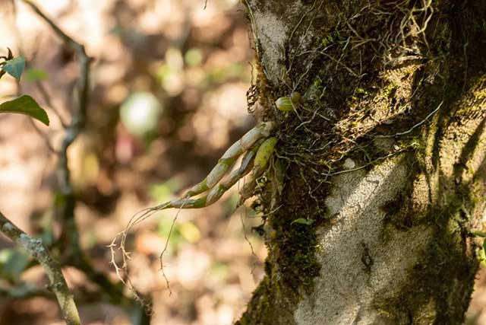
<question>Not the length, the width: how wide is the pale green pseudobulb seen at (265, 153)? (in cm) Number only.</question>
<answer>1.2</answer>
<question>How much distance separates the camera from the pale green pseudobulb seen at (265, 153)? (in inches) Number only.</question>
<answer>26.7</answer>
